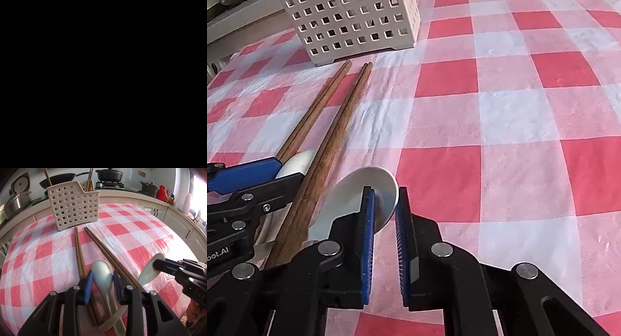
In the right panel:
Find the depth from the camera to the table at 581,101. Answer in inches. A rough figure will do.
The camera is 7 in from the table at 581,101.
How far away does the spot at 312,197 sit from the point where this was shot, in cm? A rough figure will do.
17 cm, roughly.
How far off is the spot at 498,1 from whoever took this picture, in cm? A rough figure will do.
The spot at 498,1 sits about 34 cm away.
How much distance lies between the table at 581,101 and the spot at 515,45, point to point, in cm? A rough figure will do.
Close to 11 cm.
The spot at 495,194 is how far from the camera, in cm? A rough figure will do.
Roughly 16 cm.
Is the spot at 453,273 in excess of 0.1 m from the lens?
no
